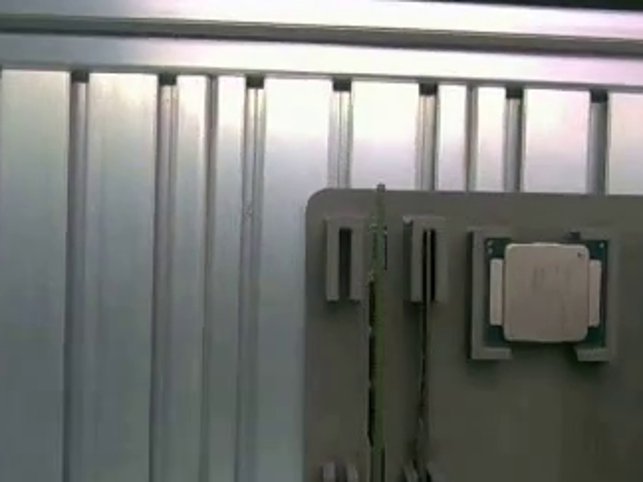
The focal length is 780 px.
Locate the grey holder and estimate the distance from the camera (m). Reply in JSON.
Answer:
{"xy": [499, 455], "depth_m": 0.348}

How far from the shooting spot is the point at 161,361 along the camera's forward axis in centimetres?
35.7

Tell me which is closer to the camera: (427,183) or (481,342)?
(481,342)

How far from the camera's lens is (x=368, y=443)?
0.344 metres

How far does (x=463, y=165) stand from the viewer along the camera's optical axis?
14.33 inches

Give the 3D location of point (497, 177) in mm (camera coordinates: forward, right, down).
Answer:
(364, 81, -29)

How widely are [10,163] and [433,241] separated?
0.194 m

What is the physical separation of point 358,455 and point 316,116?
156mm

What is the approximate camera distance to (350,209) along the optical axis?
355mm

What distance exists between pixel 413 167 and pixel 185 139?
0.105 meters

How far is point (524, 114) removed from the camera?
36.5 centimetres

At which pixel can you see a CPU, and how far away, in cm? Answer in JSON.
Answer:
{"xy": [542, 294], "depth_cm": 33.9}

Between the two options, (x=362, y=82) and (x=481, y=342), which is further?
(x=362, y=82)

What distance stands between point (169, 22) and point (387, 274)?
0.497 ft

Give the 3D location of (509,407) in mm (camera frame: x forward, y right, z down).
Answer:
(349, 85, 76)

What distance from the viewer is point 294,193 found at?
361mm

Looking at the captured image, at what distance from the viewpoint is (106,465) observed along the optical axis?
35.4 centimetres

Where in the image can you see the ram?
[380, 395]

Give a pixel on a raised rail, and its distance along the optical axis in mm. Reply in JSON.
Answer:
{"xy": [302, 18], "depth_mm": 366}

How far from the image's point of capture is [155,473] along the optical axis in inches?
13.92
